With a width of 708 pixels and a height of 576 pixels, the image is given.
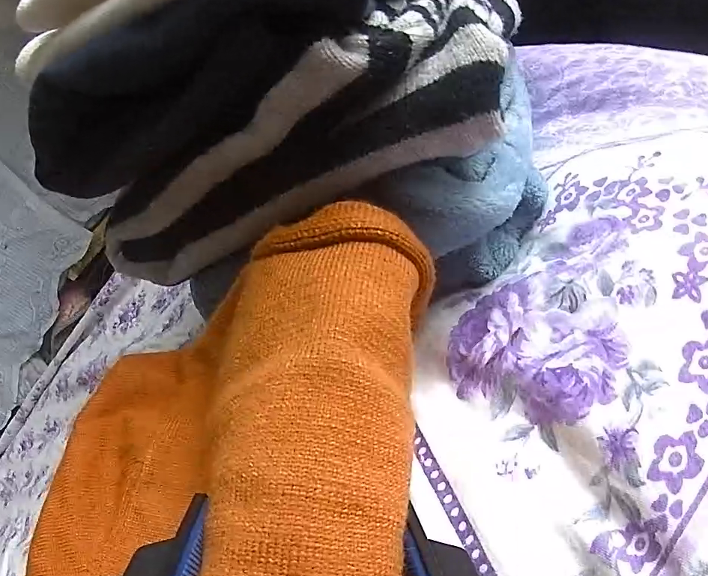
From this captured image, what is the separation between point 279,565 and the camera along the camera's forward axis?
3.18 inches

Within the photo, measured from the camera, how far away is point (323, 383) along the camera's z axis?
11.3 centimetres

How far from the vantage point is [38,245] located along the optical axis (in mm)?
696

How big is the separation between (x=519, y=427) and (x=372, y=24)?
0.402 feet

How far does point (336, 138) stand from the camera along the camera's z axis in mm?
143

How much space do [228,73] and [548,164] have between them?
0.121 meters

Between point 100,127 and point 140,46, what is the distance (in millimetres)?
44

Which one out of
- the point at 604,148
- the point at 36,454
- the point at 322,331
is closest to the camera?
the point at 322,331

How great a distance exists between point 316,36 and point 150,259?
13.8 cm

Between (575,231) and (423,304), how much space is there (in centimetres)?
5.6

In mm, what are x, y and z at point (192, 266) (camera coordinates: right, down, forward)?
(-74, -12, 206)

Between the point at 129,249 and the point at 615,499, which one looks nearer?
the point at 615,499

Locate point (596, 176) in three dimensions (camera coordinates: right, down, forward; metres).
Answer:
(0.085, -0.043, 0.143)

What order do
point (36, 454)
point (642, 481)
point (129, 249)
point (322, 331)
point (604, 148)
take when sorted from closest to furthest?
point (642, 481) → point (322, 331) → point (604, 148) → point (129, 249) → point (36, 454)

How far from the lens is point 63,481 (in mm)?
145

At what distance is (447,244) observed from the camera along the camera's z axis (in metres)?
0.153

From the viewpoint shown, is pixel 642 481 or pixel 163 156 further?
pixel 163 156

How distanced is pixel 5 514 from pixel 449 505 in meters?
0.750

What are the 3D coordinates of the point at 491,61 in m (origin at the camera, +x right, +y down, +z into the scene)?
(0.043, -0.070, 0.124)

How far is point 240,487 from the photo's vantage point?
0.095 meters

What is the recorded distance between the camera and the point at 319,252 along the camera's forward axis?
14.9 centimetres

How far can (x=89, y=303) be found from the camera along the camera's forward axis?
78.4 cm

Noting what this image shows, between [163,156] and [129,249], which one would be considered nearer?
[163,156]
